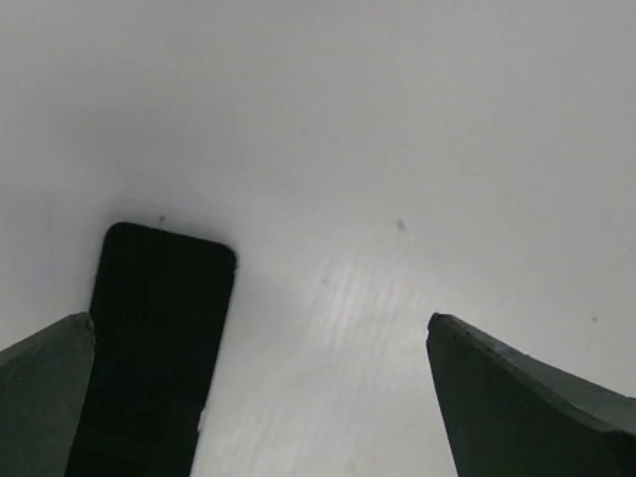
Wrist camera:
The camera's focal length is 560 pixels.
Before grasping the phone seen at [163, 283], does the gripper need to go left? (yes/no)
Yes.
What forward distance along the approach axis separates the fingertips from the phone? [cm] Tell me briefly.
9.3 cm or so.
